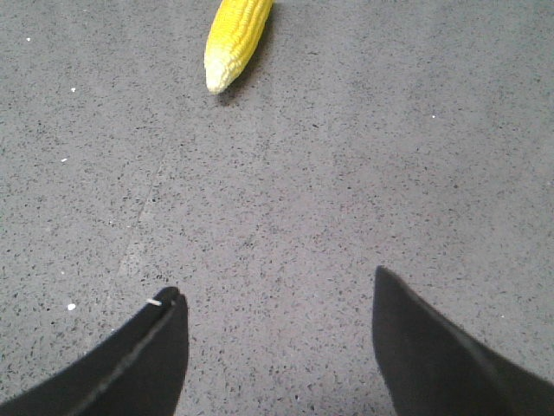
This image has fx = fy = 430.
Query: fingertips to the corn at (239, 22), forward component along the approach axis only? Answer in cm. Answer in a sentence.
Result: Along the gripper's pointing direction, the corn at (239, 22) lies ahead of the fingertips by 33.6 cm.
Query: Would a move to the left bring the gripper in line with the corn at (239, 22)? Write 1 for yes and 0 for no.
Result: 1
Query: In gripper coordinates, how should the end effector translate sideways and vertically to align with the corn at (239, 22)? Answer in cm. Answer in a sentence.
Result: The sideways and vertical offset from the gripper's axis to the corn at (239, 22) is 3.8 cm to the left and 8.4 cm up.
